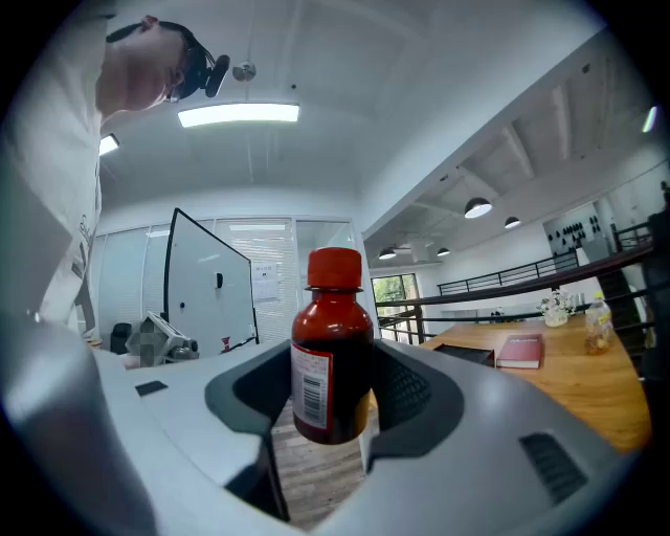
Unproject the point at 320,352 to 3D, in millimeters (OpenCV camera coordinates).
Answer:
(-8, 46, 75)

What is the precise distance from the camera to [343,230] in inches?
105.58

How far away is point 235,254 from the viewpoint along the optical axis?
1.43 m

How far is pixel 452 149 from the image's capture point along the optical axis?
1020 millimetres

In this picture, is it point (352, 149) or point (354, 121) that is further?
point (352, 149)

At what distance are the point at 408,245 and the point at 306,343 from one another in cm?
590.0

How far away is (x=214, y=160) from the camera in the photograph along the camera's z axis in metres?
2.08

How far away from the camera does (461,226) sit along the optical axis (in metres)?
5.50

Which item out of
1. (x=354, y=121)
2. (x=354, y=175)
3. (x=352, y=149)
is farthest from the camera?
(x=354, y=175)

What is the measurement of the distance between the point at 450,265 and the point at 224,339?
8189 millimetres

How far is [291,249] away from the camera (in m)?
2.16

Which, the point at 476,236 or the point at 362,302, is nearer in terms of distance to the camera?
the point at 362,302

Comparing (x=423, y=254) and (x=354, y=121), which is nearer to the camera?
(x=354, y=121)

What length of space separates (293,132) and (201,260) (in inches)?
93.15

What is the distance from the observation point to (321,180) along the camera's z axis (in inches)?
105.02

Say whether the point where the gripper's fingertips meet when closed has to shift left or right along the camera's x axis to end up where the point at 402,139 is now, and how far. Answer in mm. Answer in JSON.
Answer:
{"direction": "right", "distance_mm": 822}

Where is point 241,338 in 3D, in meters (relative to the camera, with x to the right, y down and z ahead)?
(-0.873, 0.680, 1.241)

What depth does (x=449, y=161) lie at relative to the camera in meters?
1.13

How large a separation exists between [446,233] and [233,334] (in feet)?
25.55

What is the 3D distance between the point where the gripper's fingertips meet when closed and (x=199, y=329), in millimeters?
1096

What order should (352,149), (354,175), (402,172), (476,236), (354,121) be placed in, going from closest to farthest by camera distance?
(402,172) → (354,121) → (352,149) → (354,175) → (476,236)

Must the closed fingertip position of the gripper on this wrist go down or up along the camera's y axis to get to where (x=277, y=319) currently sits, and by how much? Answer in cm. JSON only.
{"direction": "down", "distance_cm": 62.9}

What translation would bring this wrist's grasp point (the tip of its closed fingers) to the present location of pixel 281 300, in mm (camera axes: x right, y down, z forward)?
(-694, 408, 1798)

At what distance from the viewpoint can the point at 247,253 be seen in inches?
75.97

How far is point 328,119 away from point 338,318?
2870 mm

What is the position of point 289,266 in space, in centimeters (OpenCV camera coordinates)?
(-63.8, 2.6, 208.2)

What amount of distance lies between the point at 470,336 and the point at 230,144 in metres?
3.71
